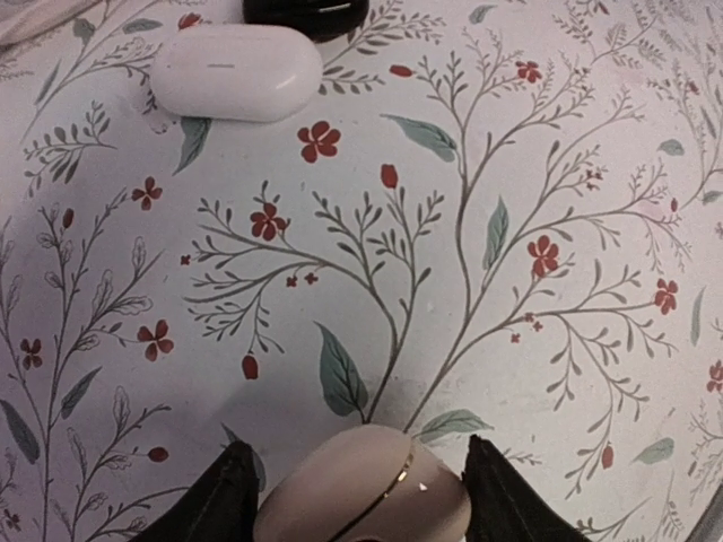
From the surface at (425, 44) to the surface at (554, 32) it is 78 mm.
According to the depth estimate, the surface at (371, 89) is 143 mm from the camera.
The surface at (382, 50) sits 147 mm from the camera.
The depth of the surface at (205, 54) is 115 mm.
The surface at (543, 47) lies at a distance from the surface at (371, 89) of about 96 mm.
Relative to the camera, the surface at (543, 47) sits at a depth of 156 mm.
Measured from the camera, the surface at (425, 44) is 149 mm away.
